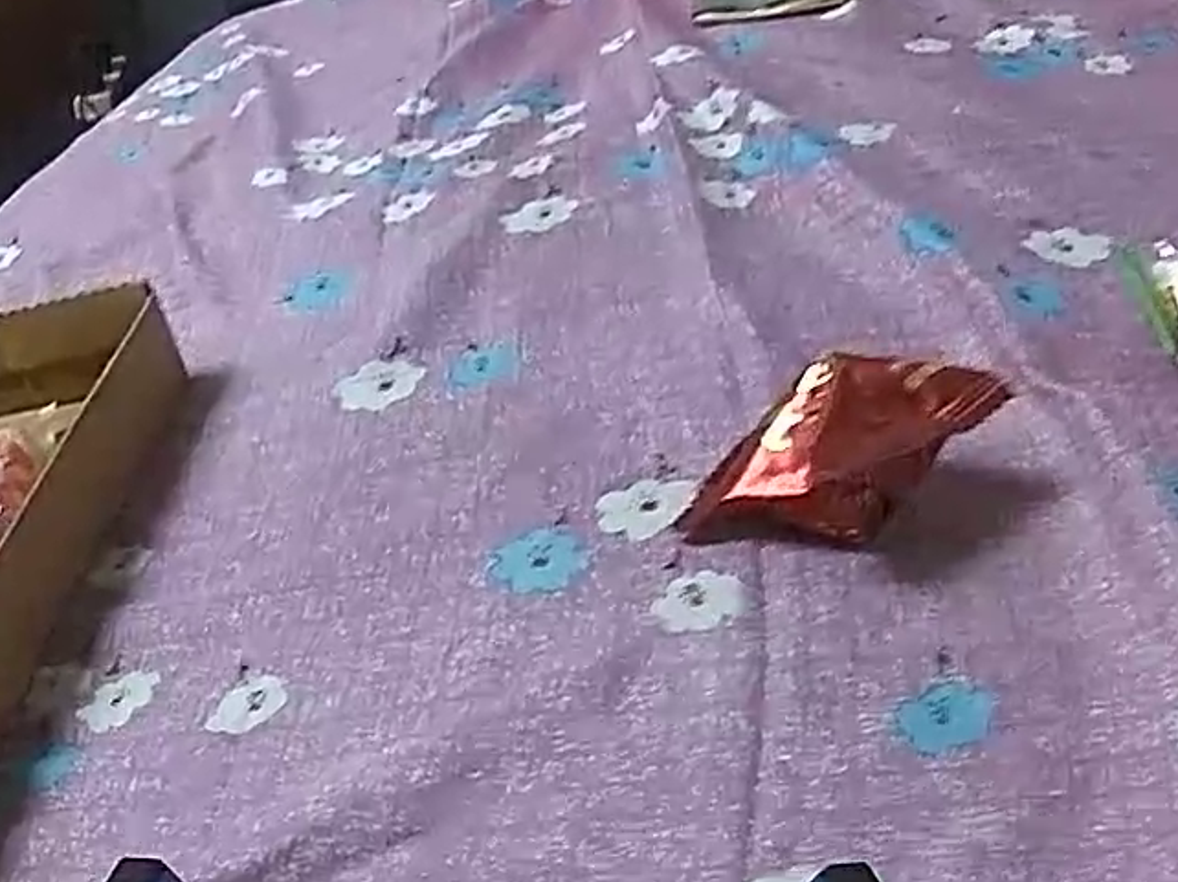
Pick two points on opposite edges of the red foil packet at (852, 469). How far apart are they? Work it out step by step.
Real size: about 3.6 cm
Edges: (779, 398), (894, 510)
Size in pixels = sqrt((894 - 779)^2 + (510 - 398)^2) = 161 px
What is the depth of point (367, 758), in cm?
23.7
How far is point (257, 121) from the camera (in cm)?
55.2
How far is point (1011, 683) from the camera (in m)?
0.21
